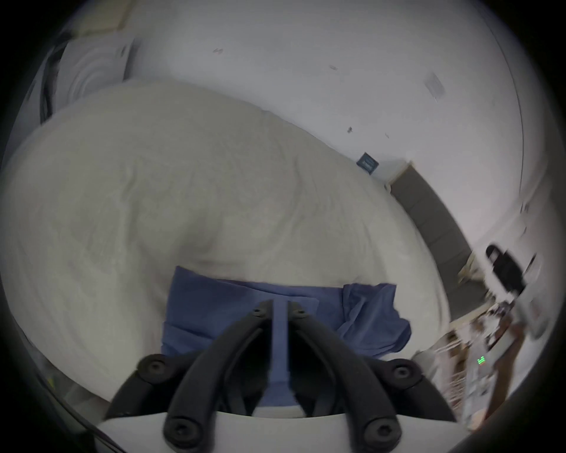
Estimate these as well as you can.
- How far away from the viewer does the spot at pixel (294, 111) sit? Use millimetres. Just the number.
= 884
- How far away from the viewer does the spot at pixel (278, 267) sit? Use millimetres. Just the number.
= 256
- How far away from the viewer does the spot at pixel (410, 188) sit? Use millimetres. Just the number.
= 1011
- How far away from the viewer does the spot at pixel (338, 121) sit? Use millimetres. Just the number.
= 930
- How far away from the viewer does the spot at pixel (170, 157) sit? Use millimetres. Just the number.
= 260
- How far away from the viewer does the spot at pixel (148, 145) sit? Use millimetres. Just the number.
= 245
